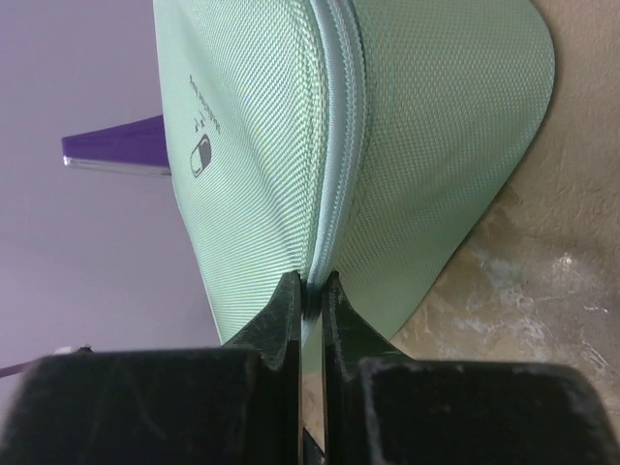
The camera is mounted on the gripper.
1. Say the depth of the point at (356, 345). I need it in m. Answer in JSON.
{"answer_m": 0.079}
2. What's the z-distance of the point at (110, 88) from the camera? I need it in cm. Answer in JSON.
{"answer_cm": 61.9}
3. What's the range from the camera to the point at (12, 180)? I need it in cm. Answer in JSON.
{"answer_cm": 58.2}
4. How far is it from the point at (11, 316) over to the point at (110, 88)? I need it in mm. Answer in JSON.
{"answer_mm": 401}
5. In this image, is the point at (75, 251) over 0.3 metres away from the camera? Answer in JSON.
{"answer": true}
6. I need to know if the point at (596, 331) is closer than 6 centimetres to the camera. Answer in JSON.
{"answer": false}
